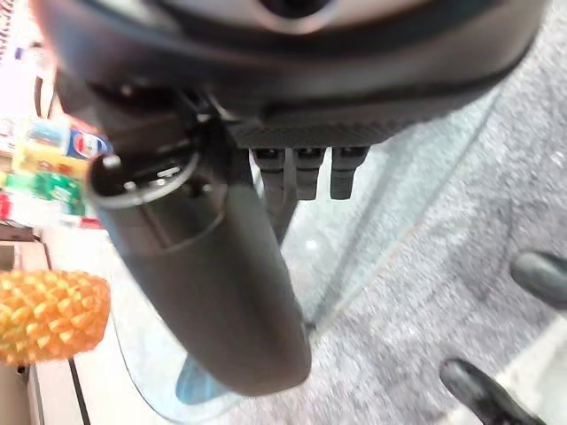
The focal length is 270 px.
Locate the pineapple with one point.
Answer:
(50, 314)

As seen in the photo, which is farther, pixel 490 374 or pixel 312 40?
pixel 490 374

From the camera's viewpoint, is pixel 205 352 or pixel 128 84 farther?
pixel 205 352

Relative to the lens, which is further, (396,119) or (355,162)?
(355,162)

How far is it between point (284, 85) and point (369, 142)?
0.122ft

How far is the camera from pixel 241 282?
0.211 ft

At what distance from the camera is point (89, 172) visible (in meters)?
0.05

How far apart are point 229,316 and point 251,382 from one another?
0.03 m

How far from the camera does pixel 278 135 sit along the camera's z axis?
0.07 metres

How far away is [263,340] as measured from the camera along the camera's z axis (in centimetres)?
7.6

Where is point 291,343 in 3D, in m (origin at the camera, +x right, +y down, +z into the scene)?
(0.003, 0.039, 0.085)

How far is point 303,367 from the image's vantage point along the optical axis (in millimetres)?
96

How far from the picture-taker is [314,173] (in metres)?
0.15

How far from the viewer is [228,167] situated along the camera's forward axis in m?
0.06

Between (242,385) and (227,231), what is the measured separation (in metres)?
0.06

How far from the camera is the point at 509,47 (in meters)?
0.05

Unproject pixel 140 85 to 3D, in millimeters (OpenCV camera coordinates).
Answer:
(-25, -24, 48)
